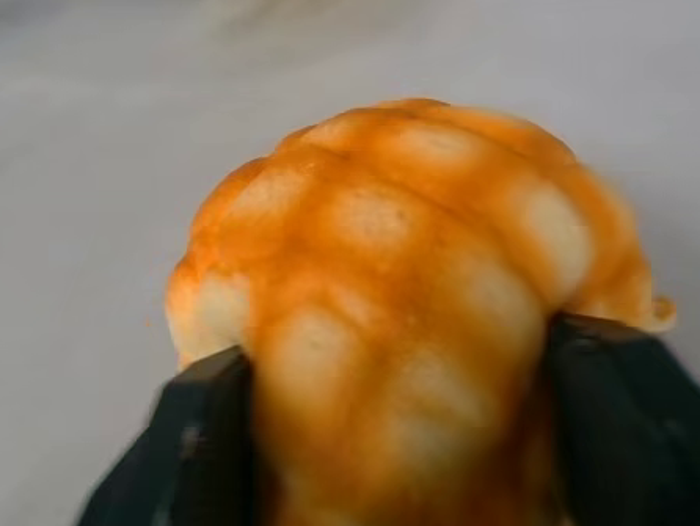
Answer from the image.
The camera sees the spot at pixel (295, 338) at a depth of 7.9 centimeters.
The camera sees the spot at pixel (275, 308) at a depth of 8.3 centimeters.
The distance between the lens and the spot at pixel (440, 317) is 7.5 centimeters.
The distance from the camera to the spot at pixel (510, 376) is 7.8 centimeters.
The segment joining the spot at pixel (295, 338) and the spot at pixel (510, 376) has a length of 2.8 centimeters.
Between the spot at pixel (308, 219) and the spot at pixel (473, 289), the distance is 2.5 centimeters.
